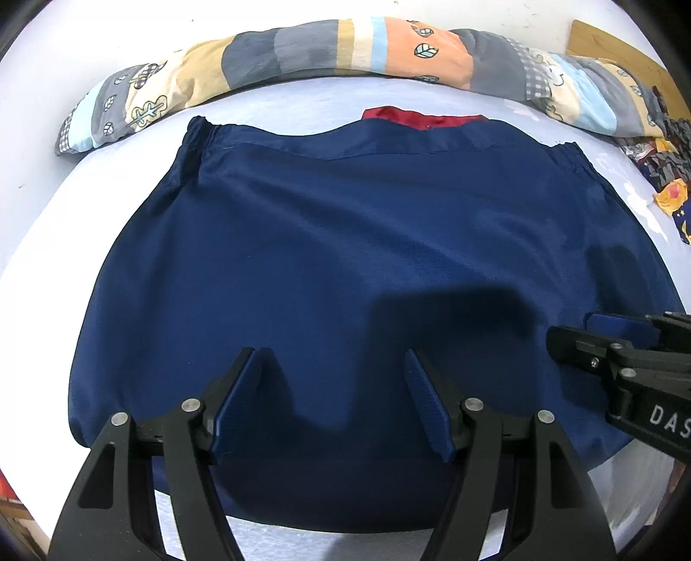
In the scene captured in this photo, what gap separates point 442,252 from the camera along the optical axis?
124mm

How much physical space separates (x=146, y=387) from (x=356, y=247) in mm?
132

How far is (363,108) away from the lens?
11.54 inches

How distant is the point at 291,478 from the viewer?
83 mm

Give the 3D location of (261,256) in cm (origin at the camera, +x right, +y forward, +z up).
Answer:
(-3.8, 13.8, 1.4)

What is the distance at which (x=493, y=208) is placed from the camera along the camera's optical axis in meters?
0.137

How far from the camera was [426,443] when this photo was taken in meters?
0.086

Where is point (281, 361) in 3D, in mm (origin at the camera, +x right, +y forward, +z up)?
(-22, 108, -34)

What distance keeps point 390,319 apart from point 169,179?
7.94 inches

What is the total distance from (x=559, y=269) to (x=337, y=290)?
0.458 feet

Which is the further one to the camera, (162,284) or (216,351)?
(162,284)

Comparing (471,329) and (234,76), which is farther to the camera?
(234,76)

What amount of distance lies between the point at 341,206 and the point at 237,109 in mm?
352

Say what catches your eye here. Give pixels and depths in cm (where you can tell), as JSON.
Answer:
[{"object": "large navy blue garment", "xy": [346, 242], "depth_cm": 13.7}, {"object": "long patchwork pillow", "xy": [346, 52]}, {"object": "pale sheet", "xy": [56, 242]}]

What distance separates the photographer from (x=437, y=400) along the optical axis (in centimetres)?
7.2

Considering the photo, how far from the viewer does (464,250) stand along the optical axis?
0.408 ft

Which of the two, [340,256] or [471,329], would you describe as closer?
[471,329]

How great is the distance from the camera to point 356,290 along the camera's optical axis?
123mm
